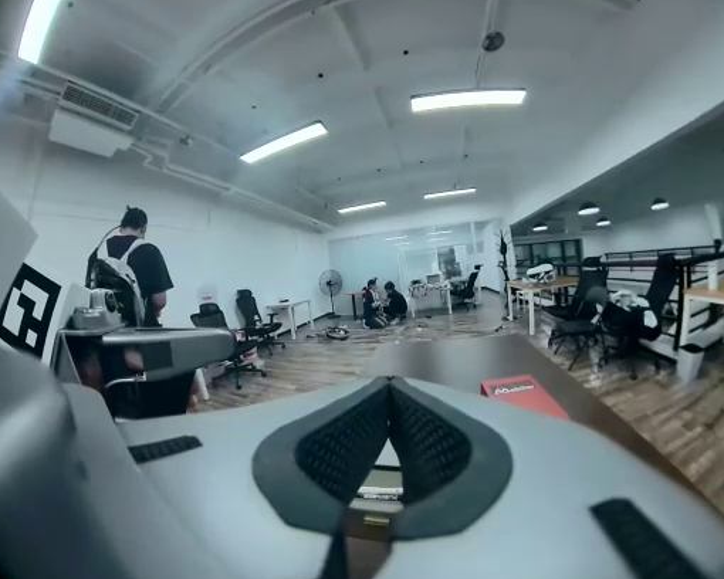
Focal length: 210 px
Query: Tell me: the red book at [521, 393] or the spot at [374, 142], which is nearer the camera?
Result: Pretty sure it's the red book at [521, 393].
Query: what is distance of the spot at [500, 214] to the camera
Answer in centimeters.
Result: Depth: 459.7 centimeters.
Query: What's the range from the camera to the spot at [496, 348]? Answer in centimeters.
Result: Looks like 86.6 centimeters.
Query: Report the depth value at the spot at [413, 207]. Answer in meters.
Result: The spot at [413, 207] sits about 5.264 meters away.
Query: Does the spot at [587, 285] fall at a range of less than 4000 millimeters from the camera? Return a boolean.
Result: true
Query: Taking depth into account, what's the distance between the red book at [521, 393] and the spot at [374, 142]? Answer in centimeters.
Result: About 406.6 centimeters apart.
